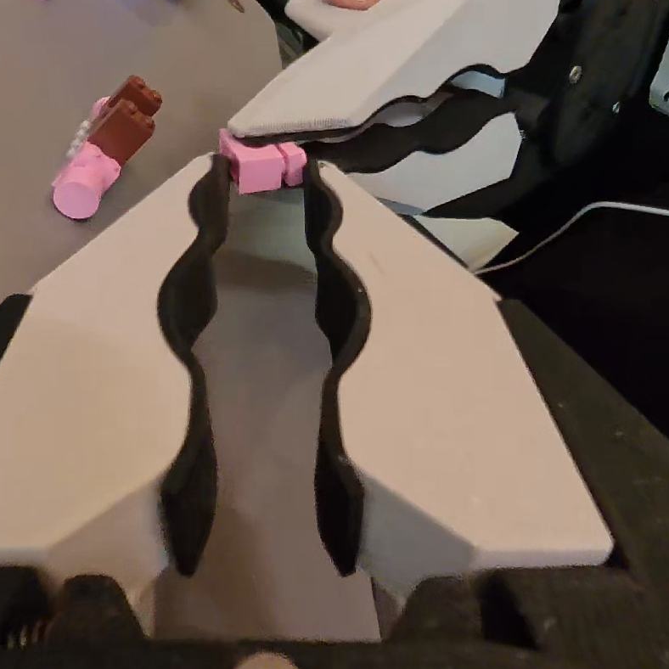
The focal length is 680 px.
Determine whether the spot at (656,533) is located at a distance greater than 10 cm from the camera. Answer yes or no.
No.
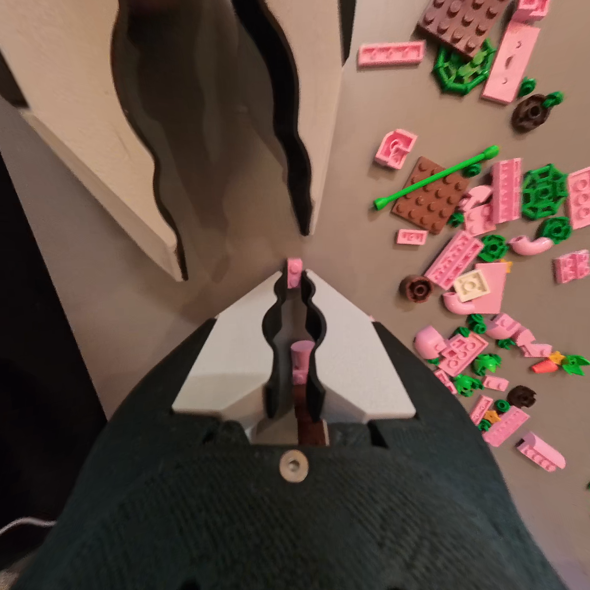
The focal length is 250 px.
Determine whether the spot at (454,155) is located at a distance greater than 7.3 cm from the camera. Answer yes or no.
Yes.
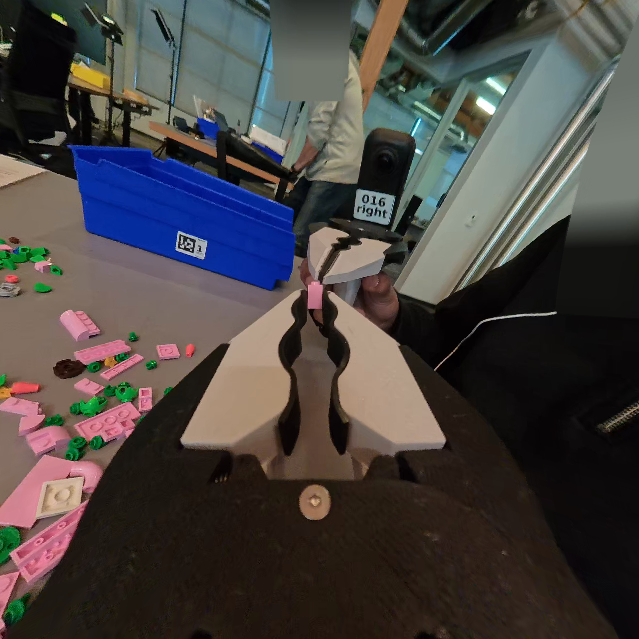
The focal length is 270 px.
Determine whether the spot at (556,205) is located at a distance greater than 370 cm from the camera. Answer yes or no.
No.
